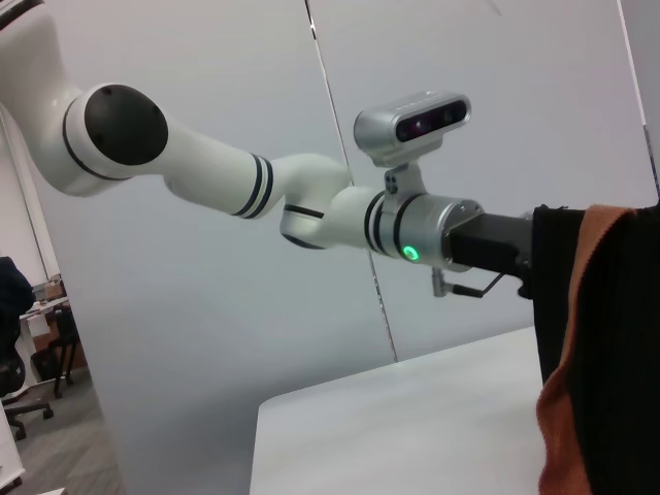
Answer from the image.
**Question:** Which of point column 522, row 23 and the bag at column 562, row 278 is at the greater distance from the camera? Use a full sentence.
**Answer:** In this photo, of point column 522, row 23 and the bag at column 562, row 278, the more distant one is point column 522, row 23.

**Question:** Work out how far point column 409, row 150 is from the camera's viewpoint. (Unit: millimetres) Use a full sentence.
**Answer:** The camera sees point column 409, row 150 at a depth of 491 millimetres.

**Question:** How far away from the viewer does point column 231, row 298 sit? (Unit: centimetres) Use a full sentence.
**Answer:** The distance between the lens and point column 231, row 298 is 83.1 centimetres.

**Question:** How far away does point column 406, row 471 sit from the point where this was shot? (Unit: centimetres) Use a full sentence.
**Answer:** Looking through the camera, point column 406, row 471 is about 52.0 centimetres away.

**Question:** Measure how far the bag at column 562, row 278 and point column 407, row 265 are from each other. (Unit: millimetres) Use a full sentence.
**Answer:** The bag at column 562, row 278 and point column 407, row 265 are 475 millimetres apart.

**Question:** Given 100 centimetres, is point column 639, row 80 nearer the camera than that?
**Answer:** Yes

